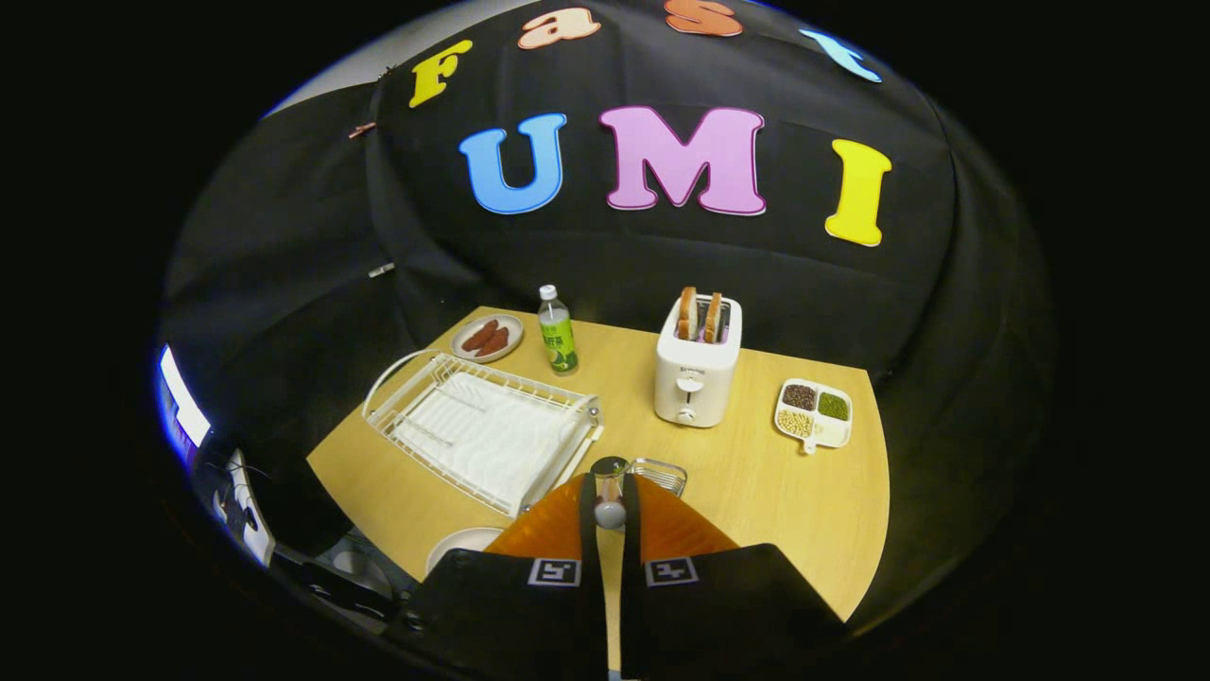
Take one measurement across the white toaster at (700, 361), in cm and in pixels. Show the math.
Actual span ≈ 11.0 cm
Edges: (657, 359), (736, 364)
Span in pixels = sqrt((736 - 657)^2 + (364 - 359)^2) = 79 px
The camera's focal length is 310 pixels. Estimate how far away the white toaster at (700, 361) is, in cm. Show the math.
Distance from the camera = focal length * actual span / span in pixels = 310 * 11.0 / 79 = 43.2 cm
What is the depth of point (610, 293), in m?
0.79
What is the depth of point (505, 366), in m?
0.67
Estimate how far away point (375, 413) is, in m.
0.47
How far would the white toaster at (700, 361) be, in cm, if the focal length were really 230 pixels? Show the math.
Distance from the camera = focal length * actual span / span in pixels = 230 * 11.0 / 79 = 32.0 cm
